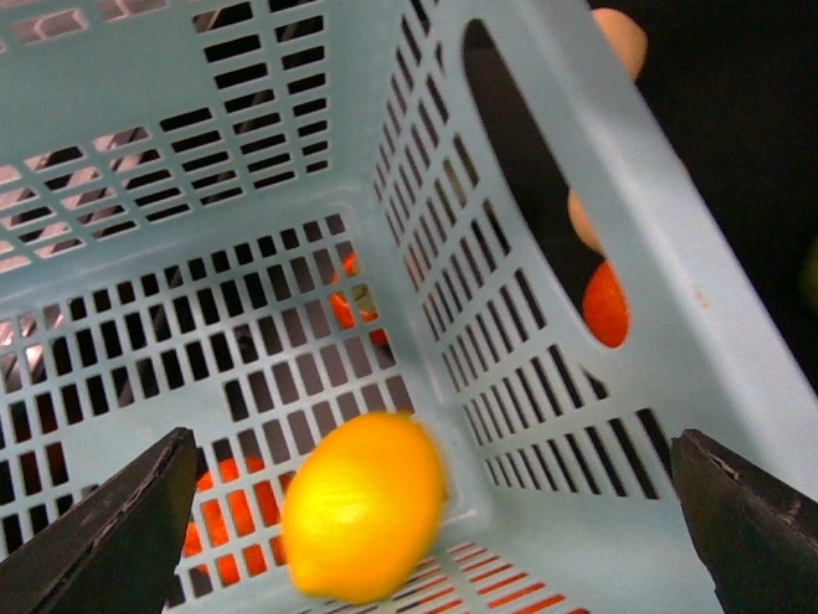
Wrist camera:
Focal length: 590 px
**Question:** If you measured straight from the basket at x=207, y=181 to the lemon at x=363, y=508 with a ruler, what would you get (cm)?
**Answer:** ~18.5 cm.

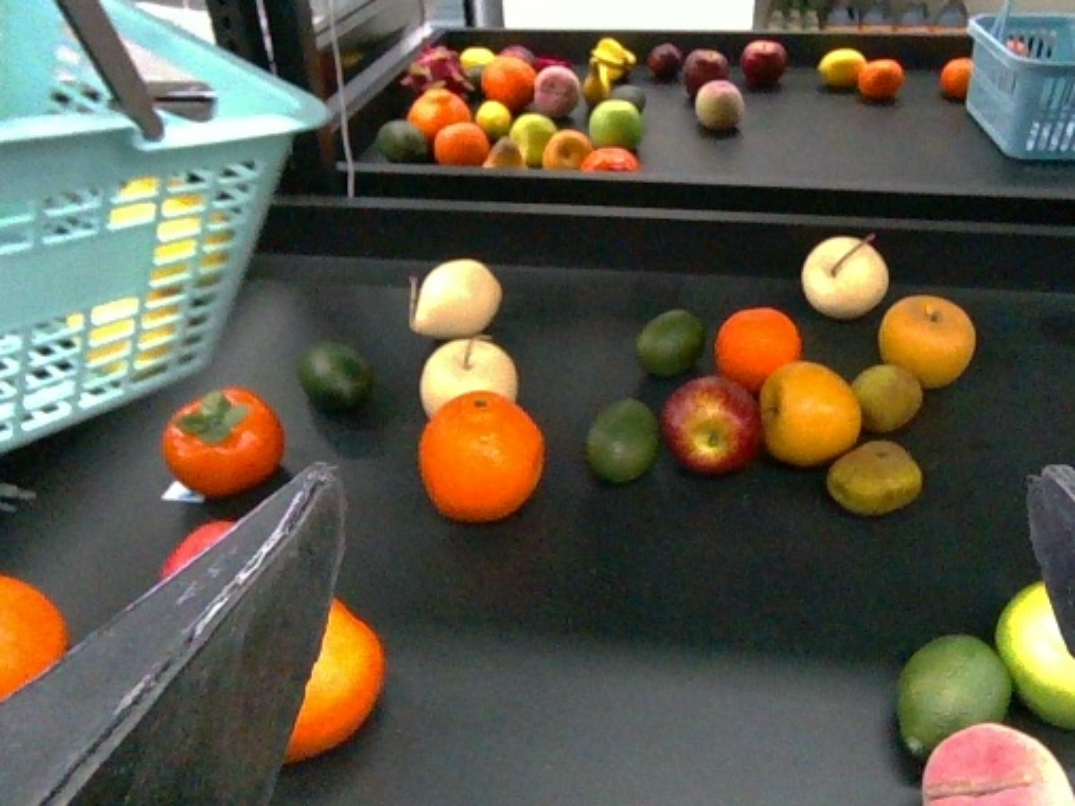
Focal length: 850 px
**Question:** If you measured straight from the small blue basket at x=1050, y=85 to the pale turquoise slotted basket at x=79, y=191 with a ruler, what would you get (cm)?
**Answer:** ~124.6 cm.

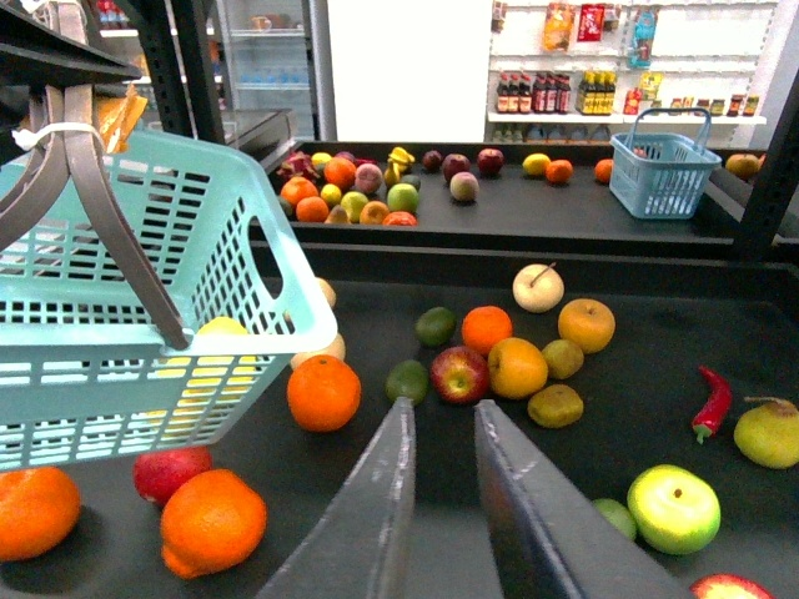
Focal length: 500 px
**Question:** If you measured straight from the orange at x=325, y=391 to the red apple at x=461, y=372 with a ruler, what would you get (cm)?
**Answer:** ~18.1 cm.

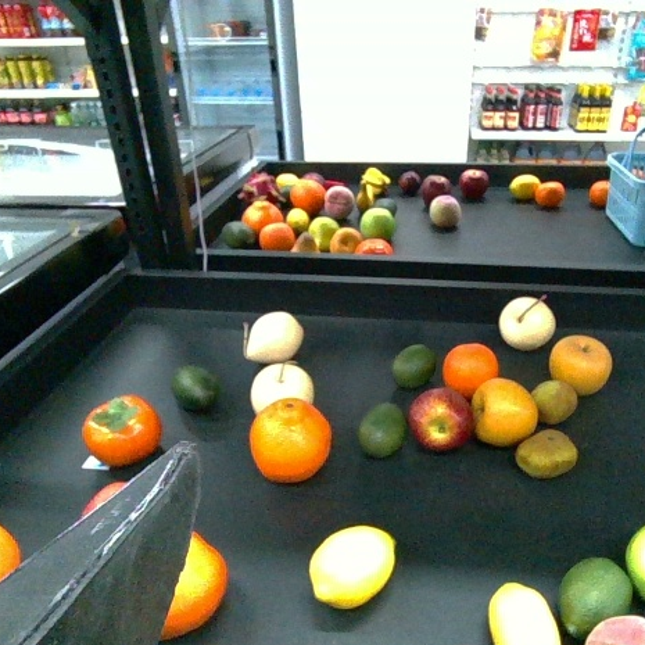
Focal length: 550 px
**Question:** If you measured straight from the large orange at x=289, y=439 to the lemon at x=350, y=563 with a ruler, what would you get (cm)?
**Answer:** ~16.8 cm.

